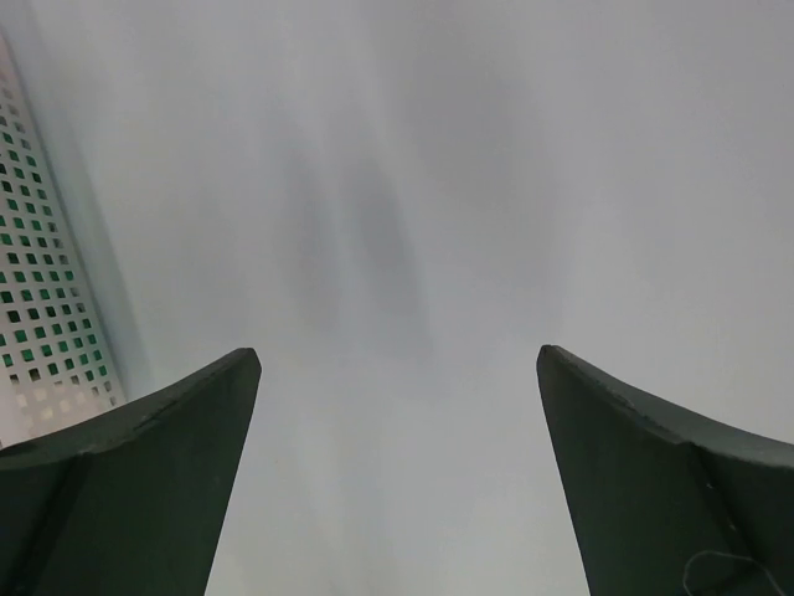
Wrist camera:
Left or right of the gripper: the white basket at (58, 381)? left
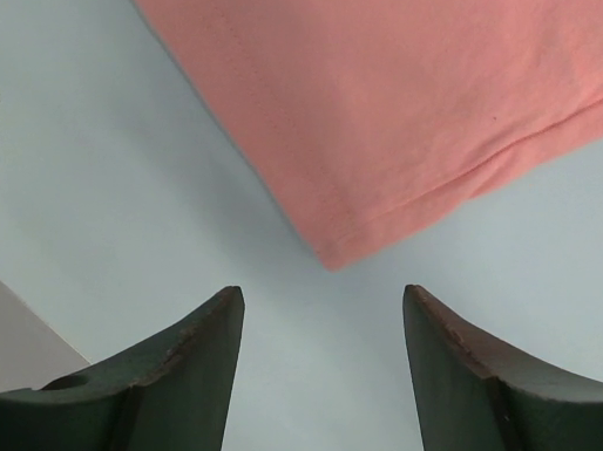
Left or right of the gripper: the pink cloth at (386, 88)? right
